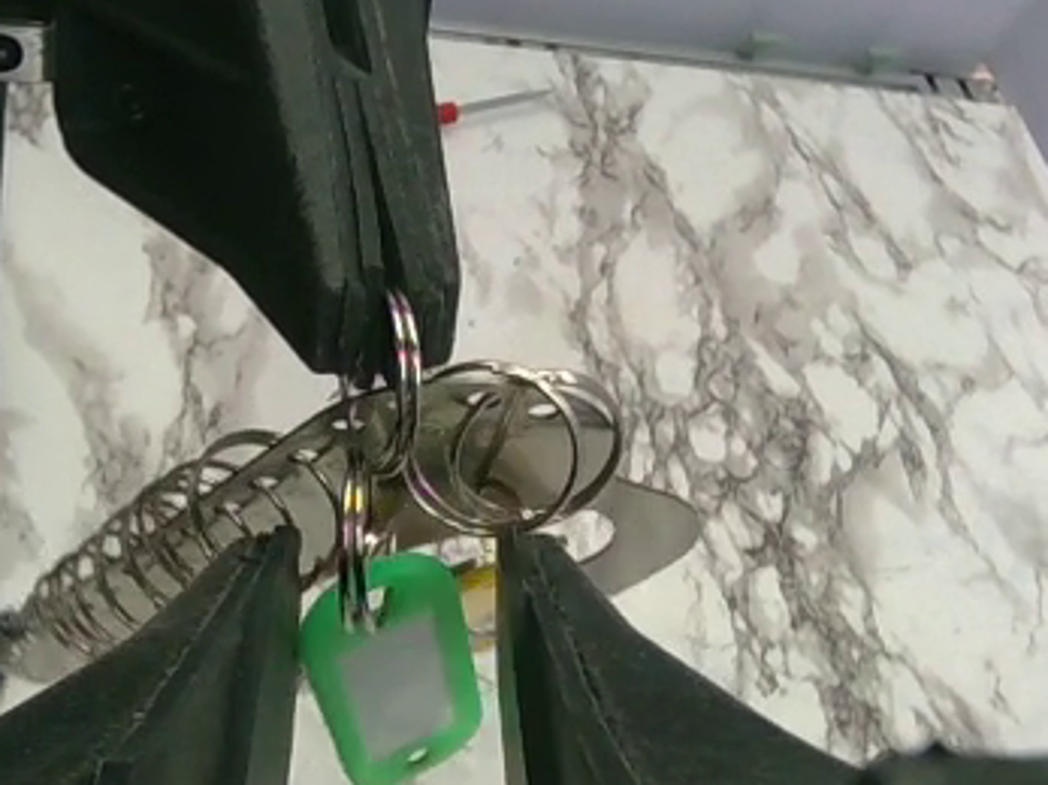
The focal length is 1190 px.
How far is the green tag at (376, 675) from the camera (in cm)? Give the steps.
Real size ≈ 2.0 cm
Edge pixels: (319, 698), (470, 638)
Size in pixels = √((470 − 319)² + (698 − 638)²) = 162 px
Depth = focal length × real size / size in pixels = 1190 × 2.0 / 162 = 14.7 cm
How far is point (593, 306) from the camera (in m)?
0.658
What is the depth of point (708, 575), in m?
0.584
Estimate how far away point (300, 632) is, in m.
0.145
